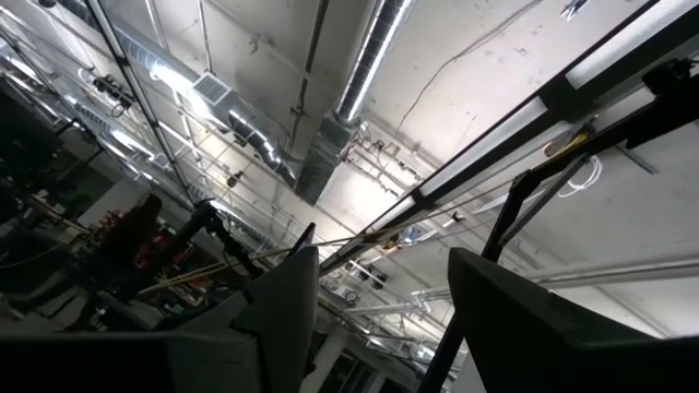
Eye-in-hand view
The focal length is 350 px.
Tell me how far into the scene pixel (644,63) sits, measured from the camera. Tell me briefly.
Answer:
1.06 meters or so.
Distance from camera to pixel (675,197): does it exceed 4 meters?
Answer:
nope
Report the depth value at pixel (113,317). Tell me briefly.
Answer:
Looks like 1.04 meters.
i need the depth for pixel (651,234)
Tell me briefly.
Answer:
Approximately 2.73 meters.
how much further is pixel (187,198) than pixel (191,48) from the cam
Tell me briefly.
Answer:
Pixel (187,198) is 2.60 meters farther back.
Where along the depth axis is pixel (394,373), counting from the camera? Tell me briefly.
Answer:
5.87 meters, roughly.
